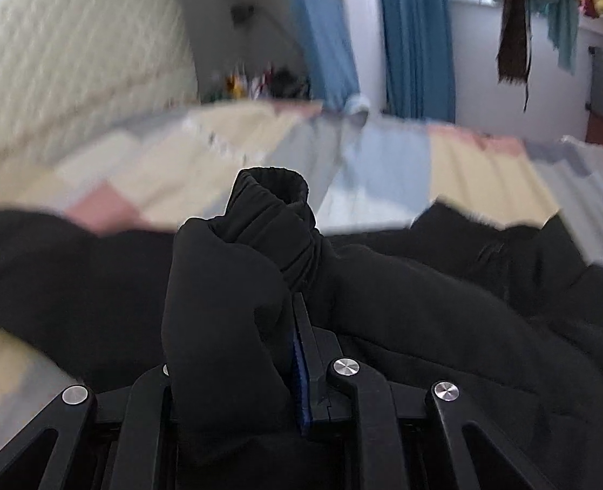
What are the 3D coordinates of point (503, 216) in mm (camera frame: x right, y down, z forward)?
(295, -34, 415)

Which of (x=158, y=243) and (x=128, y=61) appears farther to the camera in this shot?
(x=128, y=61)

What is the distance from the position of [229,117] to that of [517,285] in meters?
0.60

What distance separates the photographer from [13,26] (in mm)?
381

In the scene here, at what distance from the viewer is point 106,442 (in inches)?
2.42

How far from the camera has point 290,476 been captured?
71mm

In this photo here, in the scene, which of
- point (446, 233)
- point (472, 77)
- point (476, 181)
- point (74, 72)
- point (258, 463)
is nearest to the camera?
point (258, 463)

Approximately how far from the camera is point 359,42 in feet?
3.85

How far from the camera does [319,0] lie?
0.78 meters

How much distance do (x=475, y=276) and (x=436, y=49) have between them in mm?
1782

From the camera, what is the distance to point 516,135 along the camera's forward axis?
1.72 m

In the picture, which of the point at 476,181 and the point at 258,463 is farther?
the point at 476,181

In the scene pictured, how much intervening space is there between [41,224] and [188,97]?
0.76 meters

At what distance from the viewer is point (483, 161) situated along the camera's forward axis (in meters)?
0.53

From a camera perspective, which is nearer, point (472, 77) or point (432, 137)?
point (432, 137)

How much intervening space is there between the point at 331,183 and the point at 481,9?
1.79 meters

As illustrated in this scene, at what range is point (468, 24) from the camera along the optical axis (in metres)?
1.43

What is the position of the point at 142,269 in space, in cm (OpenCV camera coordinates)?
(-14.2, 2.4, 27.3)

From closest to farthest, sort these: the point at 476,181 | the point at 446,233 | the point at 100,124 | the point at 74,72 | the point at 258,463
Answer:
the point at 258,463 < the point at 446,233 < the point at 476,181 < the point at 74,72 < the point at 100,124

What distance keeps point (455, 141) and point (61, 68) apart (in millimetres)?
881

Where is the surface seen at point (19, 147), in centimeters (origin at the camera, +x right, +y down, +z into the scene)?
(-60.0, -20.3, 49.5)

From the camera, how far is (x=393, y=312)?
0.425 ft

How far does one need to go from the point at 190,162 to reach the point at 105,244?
0.961 ft
